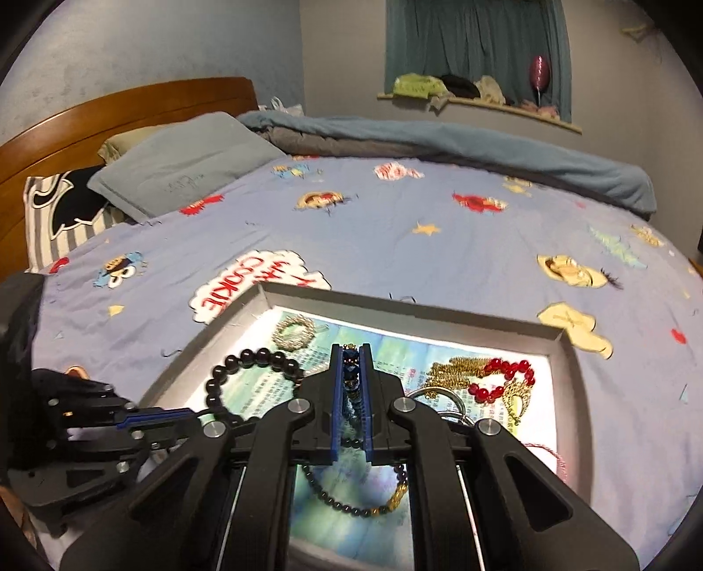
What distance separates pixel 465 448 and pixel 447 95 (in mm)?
2148

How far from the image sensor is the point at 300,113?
64.54 inches

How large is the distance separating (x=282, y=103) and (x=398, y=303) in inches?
83.03

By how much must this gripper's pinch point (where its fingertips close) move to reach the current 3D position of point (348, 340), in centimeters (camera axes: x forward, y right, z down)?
(10.5, -0.1, 0.9)

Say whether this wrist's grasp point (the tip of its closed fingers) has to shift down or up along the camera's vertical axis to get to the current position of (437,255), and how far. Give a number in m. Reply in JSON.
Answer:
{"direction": "up", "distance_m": 0.080}

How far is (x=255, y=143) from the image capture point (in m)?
0.945

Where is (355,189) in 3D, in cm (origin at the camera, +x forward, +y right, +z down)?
(59.9, 1.7, -22.8)

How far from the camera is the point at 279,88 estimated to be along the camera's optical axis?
1.590 meters

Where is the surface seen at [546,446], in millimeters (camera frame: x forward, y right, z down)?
(123, 135, 108)

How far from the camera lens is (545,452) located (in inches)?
4.71

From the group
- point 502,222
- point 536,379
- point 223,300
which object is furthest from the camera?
point 502,222

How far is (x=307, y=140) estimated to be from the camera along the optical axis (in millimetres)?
977

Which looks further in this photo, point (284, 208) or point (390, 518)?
point (284, 208)

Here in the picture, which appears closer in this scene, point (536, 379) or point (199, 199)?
point (536, 379)

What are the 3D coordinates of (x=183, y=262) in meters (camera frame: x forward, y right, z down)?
(0.366, -0.256, -0.040)

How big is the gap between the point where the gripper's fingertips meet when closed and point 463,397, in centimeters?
10.4

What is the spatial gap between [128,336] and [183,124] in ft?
3.099

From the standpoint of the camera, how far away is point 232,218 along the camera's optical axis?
49.9 cm

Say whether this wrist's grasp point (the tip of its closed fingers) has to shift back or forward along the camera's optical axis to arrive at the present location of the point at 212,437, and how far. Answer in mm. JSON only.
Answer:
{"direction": "back", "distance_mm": 68}

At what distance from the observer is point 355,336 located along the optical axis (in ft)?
0.774

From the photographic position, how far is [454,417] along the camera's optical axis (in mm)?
161

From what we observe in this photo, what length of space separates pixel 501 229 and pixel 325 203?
34.1 cm

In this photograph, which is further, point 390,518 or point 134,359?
point 134,359

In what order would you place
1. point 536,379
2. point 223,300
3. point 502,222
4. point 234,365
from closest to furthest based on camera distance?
point 536,379 → point 234,365 → point 223,300 → point 502,222

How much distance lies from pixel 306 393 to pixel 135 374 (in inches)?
9.15

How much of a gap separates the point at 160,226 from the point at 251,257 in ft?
1.031

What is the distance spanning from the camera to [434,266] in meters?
0.326
